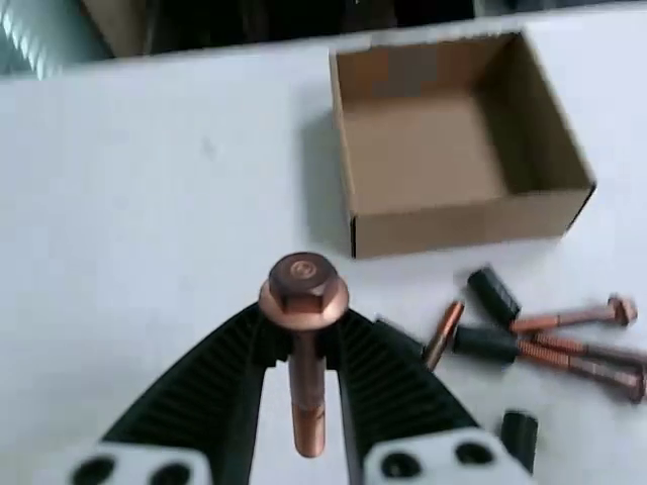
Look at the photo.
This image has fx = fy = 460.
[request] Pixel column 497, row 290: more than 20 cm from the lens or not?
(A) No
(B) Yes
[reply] (B) Yes
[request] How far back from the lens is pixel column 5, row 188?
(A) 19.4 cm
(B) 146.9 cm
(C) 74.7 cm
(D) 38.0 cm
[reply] (D) 38.0 cm
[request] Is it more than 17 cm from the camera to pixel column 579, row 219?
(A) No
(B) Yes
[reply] (B) Yes
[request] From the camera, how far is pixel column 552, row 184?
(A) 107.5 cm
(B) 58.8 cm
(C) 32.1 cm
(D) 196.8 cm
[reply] (C) 32.1 cm
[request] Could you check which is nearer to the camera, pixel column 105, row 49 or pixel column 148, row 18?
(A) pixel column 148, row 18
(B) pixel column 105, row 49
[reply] (B) pixel column 105, row 49
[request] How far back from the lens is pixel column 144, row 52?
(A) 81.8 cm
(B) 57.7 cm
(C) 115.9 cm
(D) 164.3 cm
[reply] (C) 115.9 cm
